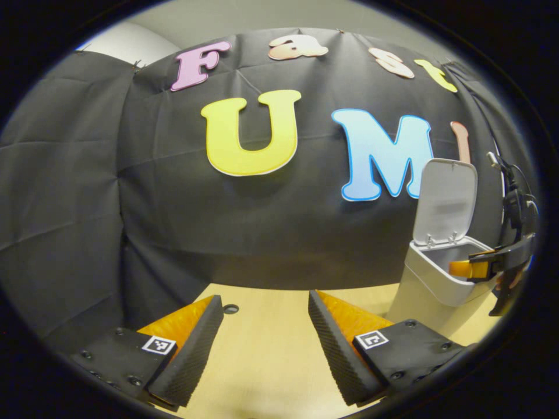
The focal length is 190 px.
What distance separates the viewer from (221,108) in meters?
0.566

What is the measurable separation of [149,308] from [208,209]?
734 mm

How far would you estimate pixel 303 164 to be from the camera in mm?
562

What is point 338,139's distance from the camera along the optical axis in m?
0.542

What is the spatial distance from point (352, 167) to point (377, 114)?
0.852 feet

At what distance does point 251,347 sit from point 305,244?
39.1 cm

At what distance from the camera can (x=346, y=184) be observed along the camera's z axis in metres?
0.548

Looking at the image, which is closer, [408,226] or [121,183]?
[408,226]

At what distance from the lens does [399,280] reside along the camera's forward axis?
566 millimetres

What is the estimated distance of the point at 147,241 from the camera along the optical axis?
661mm

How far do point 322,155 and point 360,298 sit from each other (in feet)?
1.842

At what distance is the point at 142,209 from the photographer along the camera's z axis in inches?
25.21

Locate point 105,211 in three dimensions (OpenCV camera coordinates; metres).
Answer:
(-0.719, 0.003, 0.526)

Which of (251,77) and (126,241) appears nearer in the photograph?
(251,77)

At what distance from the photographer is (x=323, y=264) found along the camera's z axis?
59.3 cm

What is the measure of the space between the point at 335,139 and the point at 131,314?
120.7 cm

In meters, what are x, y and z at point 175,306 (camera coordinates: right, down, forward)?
(-0.502, 0.549, 0.702)

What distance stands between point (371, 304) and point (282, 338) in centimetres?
32.5

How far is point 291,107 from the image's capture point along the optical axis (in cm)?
54.3

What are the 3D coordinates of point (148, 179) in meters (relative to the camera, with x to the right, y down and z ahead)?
(-0.536, -0.147, 0.623)
